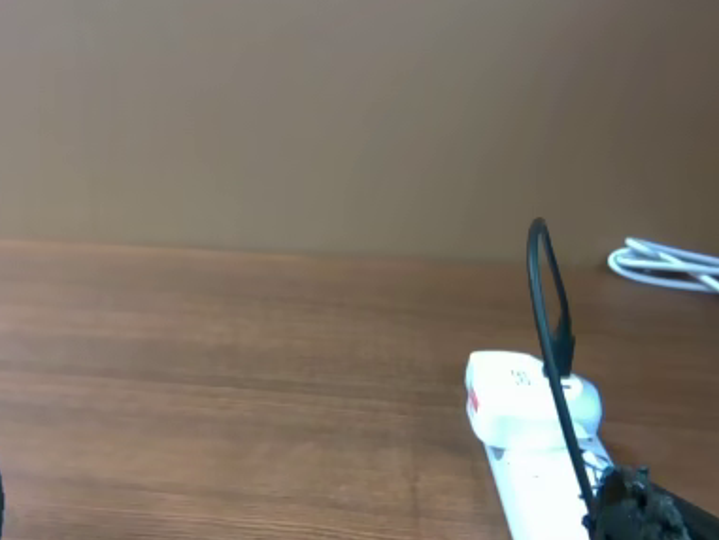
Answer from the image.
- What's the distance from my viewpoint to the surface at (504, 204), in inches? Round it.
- about 25in
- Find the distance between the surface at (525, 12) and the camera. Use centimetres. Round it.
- about 56cm
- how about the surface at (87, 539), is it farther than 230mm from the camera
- yes
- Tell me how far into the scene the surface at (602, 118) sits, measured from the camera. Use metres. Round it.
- about 0.61m
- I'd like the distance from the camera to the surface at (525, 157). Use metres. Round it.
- about 0.62m
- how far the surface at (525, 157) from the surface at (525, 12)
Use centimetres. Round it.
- about 14cm
